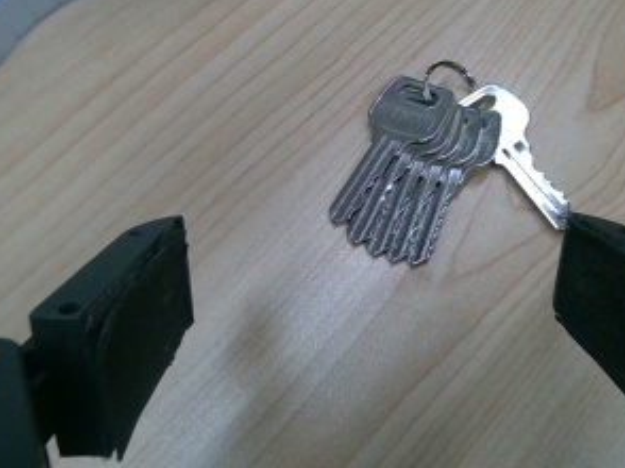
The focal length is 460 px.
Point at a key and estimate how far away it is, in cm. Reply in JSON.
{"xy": [515, 149], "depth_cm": 13.7}
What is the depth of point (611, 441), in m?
0.108
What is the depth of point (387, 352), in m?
0.120
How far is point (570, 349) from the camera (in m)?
0.116
